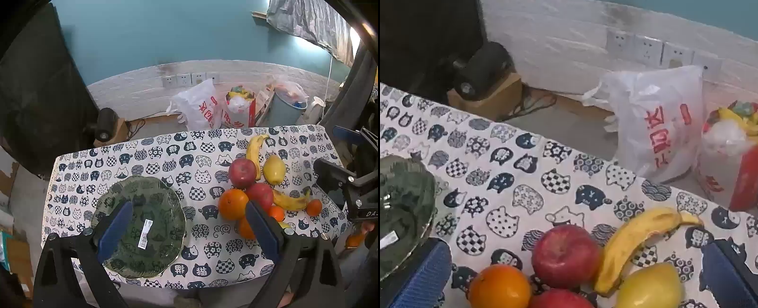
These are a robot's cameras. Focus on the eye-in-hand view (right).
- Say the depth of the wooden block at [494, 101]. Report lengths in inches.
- 41.1 inches
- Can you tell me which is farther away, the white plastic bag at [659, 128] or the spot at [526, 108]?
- the spot at [526, 108]
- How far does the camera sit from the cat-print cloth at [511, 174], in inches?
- 16.3 inches
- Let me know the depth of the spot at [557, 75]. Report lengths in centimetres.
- 106.1 centimetres
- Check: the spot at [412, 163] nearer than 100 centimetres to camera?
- yep
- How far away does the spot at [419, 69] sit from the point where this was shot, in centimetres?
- 90.0 centimetres
